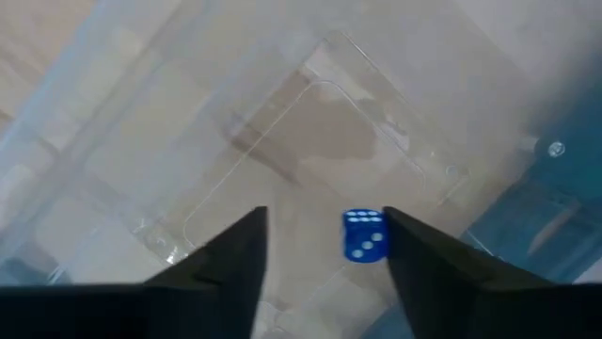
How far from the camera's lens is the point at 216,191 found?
8.41 inches

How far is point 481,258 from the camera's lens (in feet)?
0.225

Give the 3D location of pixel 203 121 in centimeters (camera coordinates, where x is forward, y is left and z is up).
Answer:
(20.1, 6.3, 3.0)

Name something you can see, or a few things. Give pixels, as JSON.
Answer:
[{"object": "clear plastic box", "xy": [310, 141]}]

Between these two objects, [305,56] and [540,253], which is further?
[540,253]

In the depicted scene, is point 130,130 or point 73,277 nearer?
point 130,130

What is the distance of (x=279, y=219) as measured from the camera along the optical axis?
0.721 feet

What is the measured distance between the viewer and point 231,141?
205mm

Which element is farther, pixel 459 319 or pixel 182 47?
pixel 182 47

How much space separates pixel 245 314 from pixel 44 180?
0.676ft

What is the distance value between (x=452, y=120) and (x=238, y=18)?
15.4cm

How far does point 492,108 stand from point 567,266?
14.3 cm

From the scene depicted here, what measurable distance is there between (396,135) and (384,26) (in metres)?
0.069

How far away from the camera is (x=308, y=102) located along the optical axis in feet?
0.657

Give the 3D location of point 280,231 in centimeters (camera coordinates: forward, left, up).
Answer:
(22.2, 1.4, -4.6)

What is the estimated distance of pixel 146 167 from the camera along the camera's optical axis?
0.208 metres

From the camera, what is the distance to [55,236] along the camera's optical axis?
21.9 centimetres

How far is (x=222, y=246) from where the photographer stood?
0.246 ft
